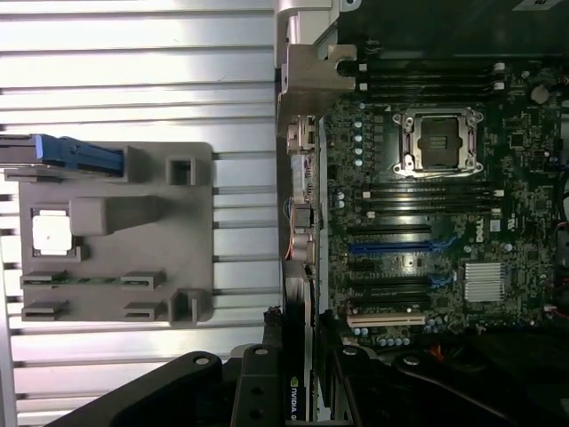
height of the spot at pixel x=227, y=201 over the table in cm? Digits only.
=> 0.0
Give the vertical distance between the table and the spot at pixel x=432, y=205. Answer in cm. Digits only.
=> 1.9
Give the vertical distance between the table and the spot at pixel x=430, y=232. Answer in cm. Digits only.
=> 2.0
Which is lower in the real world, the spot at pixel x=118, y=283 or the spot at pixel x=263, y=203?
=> spot at pixel x=263, y=203
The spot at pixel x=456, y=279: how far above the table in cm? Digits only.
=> 1.9
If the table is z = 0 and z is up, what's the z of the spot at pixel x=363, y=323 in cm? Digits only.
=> 2.7
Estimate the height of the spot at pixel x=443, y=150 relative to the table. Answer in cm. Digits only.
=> 2.1
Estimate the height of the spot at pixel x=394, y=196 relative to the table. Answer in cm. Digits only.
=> 2.0
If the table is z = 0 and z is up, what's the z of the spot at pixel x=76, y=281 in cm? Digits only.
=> 2.3
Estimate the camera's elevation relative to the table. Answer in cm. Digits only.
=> 40.8
